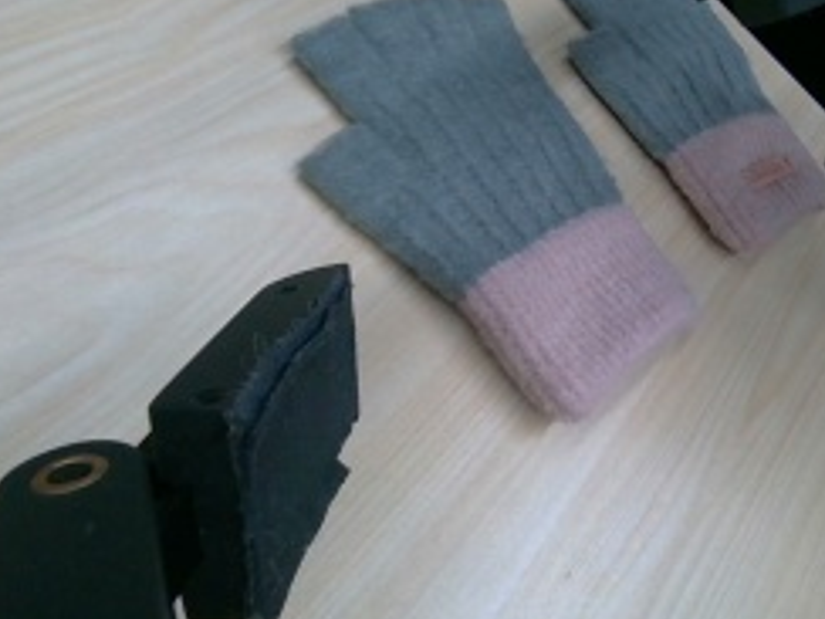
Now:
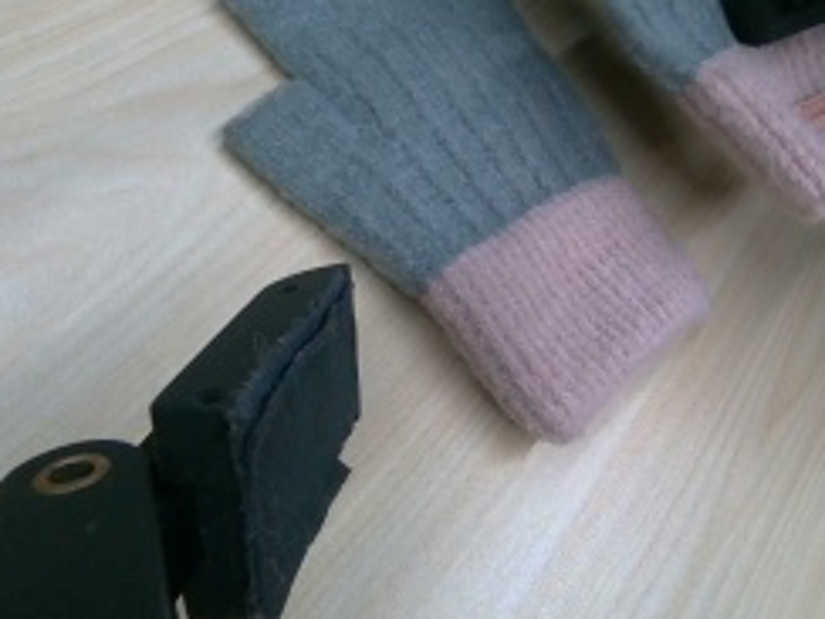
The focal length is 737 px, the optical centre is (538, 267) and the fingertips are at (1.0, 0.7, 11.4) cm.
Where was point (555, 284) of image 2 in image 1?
[567, 292]
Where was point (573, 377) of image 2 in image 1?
[582, 368]
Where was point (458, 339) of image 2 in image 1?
[489, 336]
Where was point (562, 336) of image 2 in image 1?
[574, 335]
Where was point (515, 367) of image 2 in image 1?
[536, 359]
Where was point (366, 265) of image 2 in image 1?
[413, 275]
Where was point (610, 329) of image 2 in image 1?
[613, 330]
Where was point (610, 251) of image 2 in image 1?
[613, 267]
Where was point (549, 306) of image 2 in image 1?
[563, 310]
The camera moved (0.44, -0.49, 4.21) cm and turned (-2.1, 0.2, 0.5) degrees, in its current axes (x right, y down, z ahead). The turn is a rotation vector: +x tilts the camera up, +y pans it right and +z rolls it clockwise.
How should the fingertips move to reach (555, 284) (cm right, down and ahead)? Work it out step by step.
In image 1: (567, 292)
Lens distortion: small
With the camera's turn undone = (567, 292) rotated by (2.1, -0.2, -0.5) degrees = (565, 265)
Shift in y = 265 - 284 = -19 px
Pixels from centre = 265 - 267 = -2 px
Depth = (focal length · move down - pixels from centre · move ahead) / shift = (737 · (-0.49) - (-2) · 4.21) / (-19) = (-361.13 - (-8.42)) / (-19) = -352.71 / (-19) = 18.6 cm
Right of the camera = (x - centre x) · depth / focal length = (555 - 538) · 18.6 / 737 = 0.4 cm
Down from the camera = (y - centre y) · depth / focal length = (284 - 267) · 18.6 / 737 = 0.4 cm
Offset = (right, down, depth) - fingertips = (0.4, 0.4, 18.6) - (1.0, 0.7, 11.4) = (-0.6, -0.3, 7.2) cm
Between the fingers? no
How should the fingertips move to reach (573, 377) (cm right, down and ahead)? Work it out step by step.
In image 1: (582, 368)
Lens distortion: small
With the camera's turn undone = (582, 368) rotated by (2.1, -0.2, -0.5) degrees = (580, 340)
Shift in y = 340 - 377 = -37 px
Pixels from centre = 340 - 267 = 73 px
Depth = (focal length · move down - pixels from centre · move ahead) / shift = (737 · (-0.49) - 73 · 4.21) / (-37) = (-361.13 - 307.33) / (-37) = -668.46 / (-37) = 18.1 cm
Right of the camera = (x - centre x) · depth / focal length = (573 - 538) · 18.1 / 737 = 0.9 cm
Down from the camera = (y - centre y) · depth / focal length = (377 - 267) · 18.1 / 737 = 2.7 cm
Offset = (right, down, depth) - fingertips = (0.9, 2.7, 18.1) - (1.0, 0.7, 11.4) = (-0.1, 2.0, 6.7) cm
Between the fingers? no
